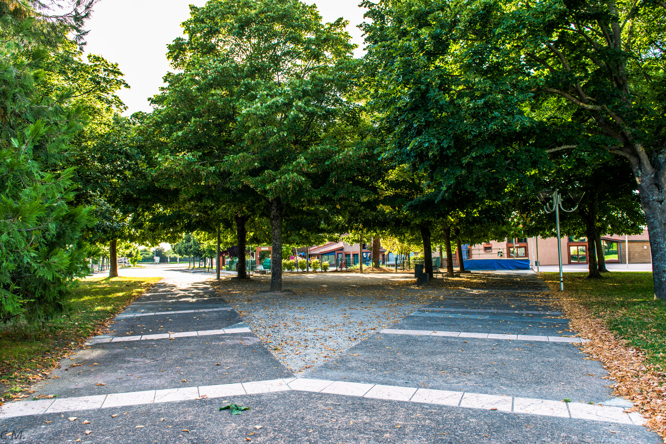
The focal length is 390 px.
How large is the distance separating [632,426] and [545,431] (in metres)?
0.86

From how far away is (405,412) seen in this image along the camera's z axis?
4.03m

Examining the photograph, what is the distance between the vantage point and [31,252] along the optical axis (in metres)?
4.89

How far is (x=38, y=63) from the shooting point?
646 cm

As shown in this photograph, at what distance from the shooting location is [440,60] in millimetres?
12289

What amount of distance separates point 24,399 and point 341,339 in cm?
471

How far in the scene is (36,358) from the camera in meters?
6.09

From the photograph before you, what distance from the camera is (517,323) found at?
8750mm

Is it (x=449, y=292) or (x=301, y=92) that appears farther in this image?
(x=449, y=292)

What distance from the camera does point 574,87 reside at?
39.5 ft

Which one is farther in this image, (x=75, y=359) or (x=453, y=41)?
(x=453, y=41)

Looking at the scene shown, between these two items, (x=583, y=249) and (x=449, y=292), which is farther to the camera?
(x=583, y=249)

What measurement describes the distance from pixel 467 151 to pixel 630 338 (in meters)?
6.10

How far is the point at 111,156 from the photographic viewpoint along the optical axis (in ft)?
43.7

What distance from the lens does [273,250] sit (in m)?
15.5

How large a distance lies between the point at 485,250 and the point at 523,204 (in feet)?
114

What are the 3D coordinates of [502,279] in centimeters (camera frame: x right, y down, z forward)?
(1003, 337, 2323)

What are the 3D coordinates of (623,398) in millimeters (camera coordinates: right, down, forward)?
(3211, 1945, 4348)

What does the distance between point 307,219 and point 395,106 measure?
36.7 feet

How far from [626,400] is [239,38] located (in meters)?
14.8

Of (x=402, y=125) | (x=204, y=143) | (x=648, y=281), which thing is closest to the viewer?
(x=402, y=125)

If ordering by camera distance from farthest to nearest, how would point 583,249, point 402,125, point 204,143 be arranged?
1. point 583,249
2. point 204,143
3. point 402,125

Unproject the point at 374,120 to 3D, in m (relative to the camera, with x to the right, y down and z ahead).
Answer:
(1.65, -4.00, 15.46)
